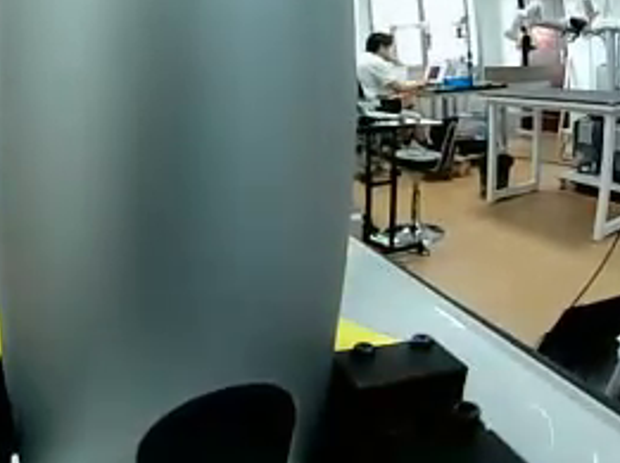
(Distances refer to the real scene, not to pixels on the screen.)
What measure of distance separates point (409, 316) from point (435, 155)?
257.5cm

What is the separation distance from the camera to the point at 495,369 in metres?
0.38

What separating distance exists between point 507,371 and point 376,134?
2.37m

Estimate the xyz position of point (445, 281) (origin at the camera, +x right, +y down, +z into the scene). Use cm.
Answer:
(65.2, 25.3, 234.0)

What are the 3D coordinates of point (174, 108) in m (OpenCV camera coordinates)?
(-0.016, -0.015, 0.057)

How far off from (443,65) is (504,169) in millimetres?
1418

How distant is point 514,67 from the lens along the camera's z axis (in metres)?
5.11

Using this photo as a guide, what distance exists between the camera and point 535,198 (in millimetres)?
3496

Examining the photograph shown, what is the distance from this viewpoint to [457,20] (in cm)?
503.1

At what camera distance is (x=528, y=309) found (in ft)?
6.55

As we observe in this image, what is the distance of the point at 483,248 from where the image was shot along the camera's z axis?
8.845 feet

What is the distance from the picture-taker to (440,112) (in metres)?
4.37

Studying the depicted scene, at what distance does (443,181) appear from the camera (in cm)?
413.8

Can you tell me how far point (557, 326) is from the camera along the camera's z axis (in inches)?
39.93

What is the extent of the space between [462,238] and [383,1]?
121.21 inches

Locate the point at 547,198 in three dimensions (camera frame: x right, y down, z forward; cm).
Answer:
(179.2, -15.1, 345.8)
